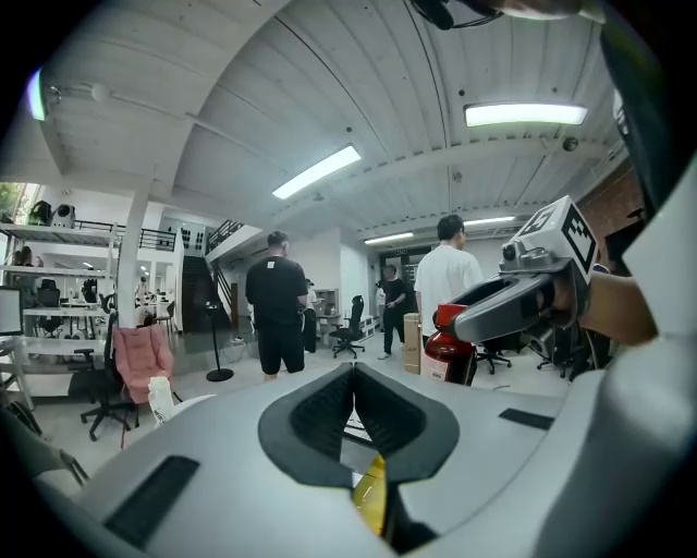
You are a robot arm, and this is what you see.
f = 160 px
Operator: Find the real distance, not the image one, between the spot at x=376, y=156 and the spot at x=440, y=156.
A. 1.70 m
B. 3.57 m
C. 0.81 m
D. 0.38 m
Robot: C
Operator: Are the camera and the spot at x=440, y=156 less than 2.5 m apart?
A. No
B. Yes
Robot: B
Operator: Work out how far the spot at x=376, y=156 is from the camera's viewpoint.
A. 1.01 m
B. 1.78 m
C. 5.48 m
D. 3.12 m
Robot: B
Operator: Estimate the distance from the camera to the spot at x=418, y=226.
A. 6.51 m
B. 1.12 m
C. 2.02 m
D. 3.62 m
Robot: D
